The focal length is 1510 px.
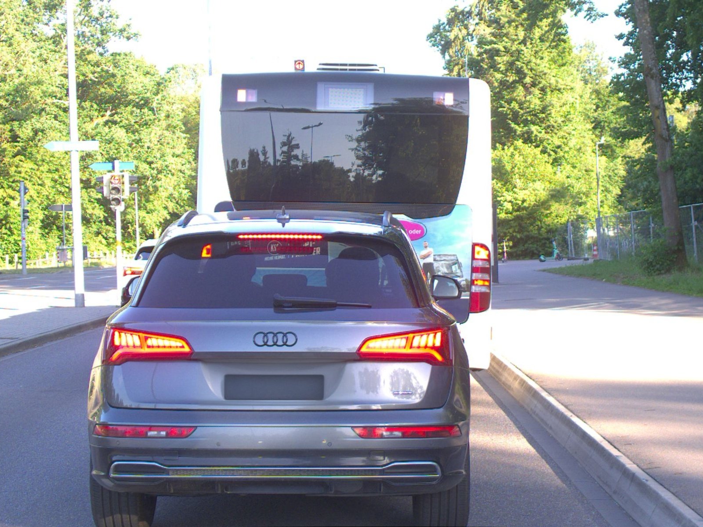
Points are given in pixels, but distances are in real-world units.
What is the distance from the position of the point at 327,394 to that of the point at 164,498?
0.90m

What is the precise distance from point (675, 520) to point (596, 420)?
3.46 m

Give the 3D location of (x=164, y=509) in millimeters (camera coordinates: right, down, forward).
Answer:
(-981, 1281, 7906)

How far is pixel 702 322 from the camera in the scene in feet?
70.4

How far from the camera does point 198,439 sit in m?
6.77

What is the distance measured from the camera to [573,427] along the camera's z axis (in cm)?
1120

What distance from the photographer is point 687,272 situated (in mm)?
38582

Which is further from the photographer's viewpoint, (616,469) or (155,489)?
(616,469)

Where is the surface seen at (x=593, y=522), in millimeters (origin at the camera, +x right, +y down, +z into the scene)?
(1305, 1385, 8096)

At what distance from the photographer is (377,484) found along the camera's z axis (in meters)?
6.80

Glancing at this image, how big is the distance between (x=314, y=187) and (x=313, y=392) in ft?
19.4

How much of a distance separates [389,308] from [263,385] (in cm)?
67

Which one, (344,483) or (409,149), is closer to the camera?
(344,483)

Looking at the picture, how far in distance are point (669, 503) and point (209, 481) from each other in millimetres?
2500

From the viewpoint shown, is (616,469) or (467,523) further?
(616,469)

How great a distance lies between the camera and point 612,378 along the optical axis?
14.0 m

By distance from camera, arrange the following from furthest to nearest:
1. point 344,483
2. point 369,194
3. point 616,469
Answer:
point 369,194 > point 616,469 > point 344,483

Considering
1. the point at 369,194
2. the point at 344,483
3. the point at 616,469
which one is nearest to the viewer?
the point at 344,483

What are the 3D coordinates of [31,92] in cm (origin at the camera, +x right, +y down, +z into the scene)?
(-1477, -782, 6963)

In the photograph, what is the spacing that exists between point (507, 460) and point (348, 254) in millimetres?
3674

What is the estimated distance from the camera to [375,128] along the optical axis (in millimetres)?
12615

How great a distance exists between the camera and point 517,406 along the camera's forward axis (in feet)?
44.4

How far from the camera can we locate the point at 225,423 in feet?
22.3
